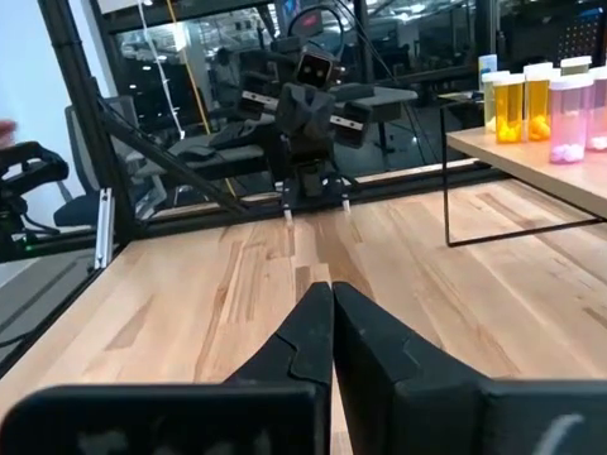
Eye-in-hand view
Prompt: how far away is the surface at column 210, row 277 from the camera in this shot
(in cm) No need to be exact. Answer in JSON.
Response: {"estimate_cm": 57}

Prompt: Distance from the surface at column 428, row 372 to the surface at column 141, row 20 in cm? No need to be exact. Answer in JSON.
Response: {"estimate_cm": 401}

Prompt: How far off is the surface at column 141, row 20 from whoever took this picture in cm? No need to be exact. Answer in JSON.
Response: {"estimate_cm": 339}

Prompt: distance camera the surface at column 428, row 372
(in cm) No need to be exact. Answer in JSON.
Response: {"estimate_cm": 6}

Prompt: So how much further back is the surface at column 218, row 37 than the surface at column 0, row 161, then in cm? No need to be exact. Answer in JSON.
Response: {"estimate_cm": 272}

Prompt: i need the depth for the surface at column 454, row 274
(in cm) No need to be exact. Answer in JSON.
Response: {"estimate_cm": 47}

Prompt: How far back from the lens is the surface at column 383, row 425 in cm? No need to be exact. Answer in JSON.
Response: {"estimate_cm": 6}

